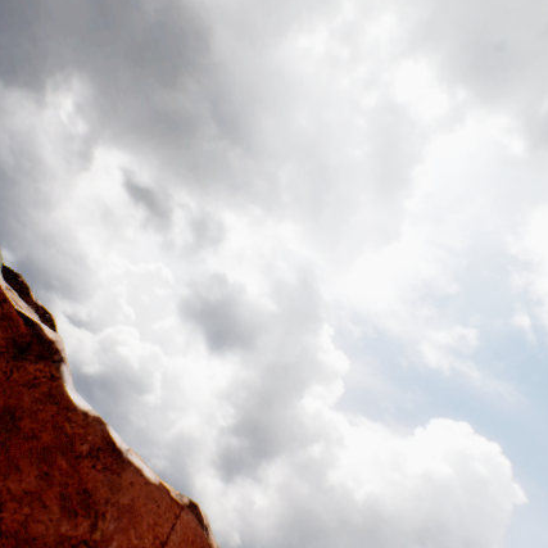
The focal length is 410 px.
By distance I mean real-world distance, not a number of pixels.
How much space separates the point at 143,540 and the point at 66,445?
15.8 feet

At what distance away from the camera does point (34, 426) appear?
14.0m

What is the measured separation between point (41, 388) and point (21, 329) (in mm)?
2156

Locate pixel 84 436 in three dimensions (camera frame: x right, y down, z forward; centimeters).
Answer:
(-641, 550, 1410)

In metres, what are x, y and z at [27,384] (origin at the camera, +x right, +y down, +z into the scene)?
(-8.37, 3.75, 14.24)

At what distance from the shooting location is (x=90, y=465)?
14.1 meters

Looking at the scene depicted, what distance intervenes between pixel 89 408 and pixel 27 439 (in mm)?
2005

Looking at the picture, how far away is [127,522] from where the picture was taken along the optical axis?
48.6ft

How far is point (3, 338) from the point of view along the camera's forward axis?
14.4m

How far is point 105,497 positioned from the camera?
46.5 ft

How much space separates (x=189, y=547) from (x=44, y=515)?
244 inches

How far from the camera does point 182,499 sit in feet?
56.0

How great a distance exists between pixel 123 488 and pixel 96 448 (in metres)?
1.72

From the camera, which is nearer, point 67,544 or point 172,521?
point 67,544

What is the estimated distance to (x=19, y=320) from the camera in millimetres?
14364

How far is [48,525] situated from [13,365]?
5.34 m

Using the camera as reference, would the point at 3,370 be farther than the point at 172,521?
No

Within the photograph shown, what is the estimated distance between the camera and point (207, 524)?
18774 mm

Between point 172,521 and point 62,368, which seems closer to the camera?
point 62,368

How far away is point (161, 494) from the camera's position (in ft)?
51.5

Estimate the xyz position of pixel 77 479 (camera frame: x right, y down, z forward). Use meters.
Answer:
(-6.57, 6.88, 14.00)
